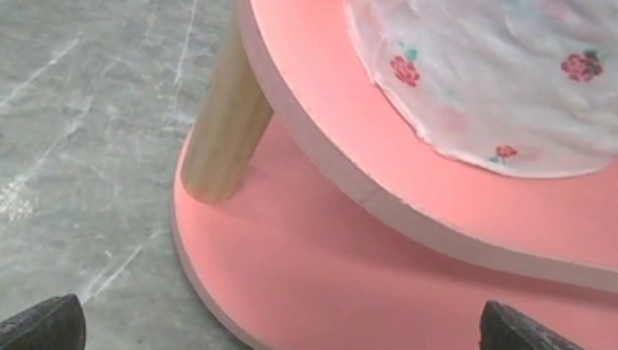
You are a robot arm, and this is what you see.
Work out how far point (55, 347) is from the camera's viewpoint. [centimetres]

Around 13.0 cm.

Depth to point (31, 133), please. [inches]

Around 14.7 in.

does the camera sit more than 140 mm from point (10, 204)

Yes.

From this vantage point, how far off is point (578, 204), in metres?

Around 0.208 m.

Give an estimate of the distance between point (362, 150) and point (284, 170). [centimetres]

Around 18.3 cm.

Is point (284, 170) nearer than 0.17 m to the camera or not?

No.

